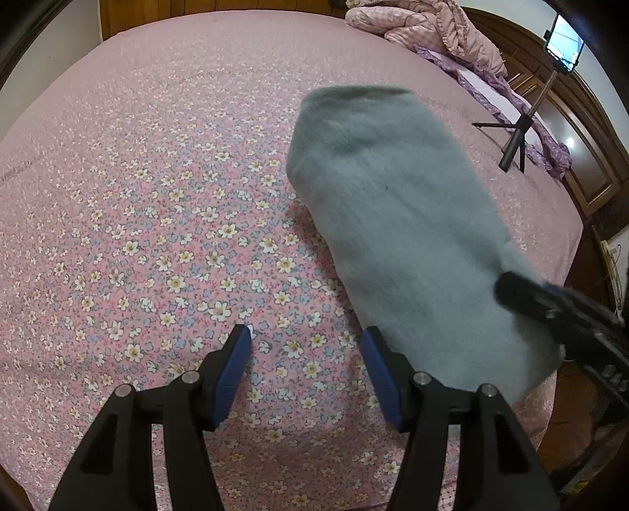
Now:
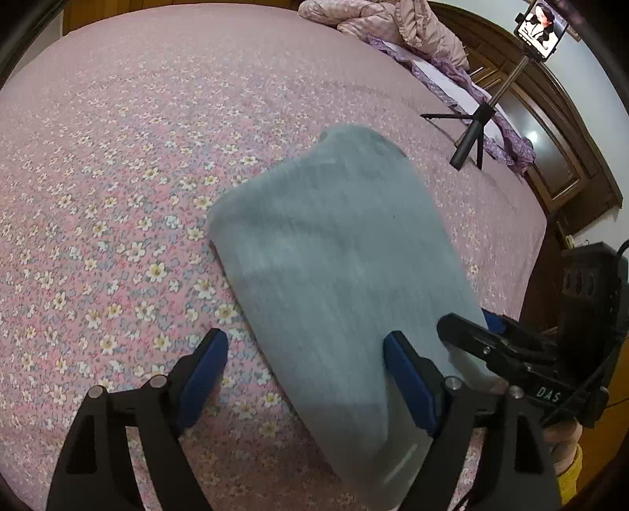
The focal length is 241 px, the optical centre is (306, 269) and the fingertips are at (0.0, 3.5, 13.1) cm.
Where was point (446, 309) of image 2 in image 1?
[504, 268]
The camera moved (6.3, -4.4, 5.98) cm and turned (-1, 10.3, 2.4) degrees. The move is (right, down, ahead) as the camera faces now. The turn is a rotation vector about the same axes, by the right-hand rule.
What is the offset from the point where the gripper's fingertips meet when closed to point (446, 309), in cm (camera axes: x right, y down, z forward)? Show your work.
Match in image 1: (504, 268)
Lens distortion: too large to triangulate
Depth ≈ 14.7 cm
Right of the camera ≈ 9.8 cm
Down from the camera ≈ 2.8 cm
From the fingertips = (right, down, depth) − fingertips = (9.8, 2.8, 14.7) − (0.0, 3.5, 13.1) = (9.8, -0.7, 1.6) cm
Between the fingers? no
